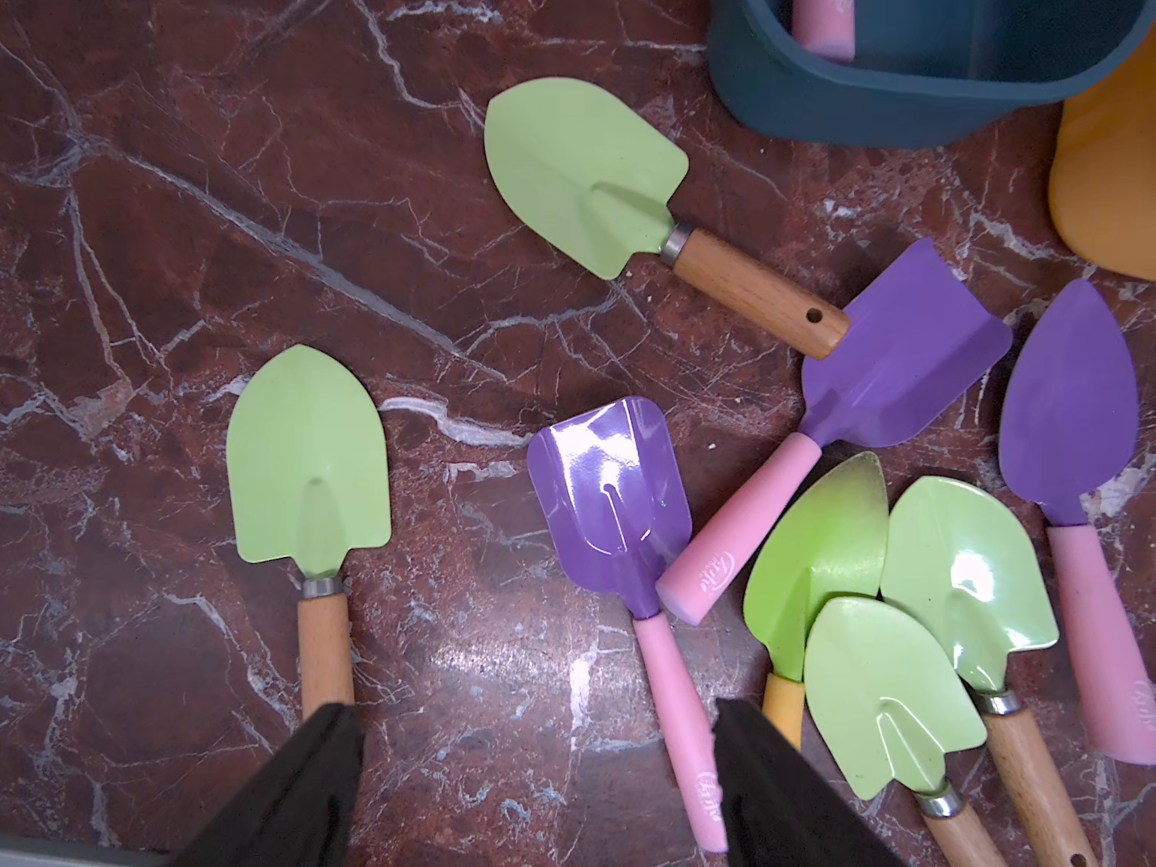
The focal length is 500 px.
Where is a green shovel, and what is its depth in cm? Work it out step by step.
Position in the image: (304, 430)
Edge pixels: (236, 536), (390, 523)
Span in the image = √((390 − 236)² + (536 − 523)²) = 155 px
Actual span ≈ 7.3 cm
Depth = focal length × actual span / span in the image = 500 × 7.3 / 155 = 23.5 cm
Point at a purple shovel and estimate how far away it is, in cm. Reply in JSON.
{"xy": [1069, 412], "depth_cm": 25.5}
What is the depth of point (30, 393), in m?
0.248
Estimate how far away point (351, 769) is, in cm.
9.4
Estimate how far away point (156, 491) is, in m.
0.252
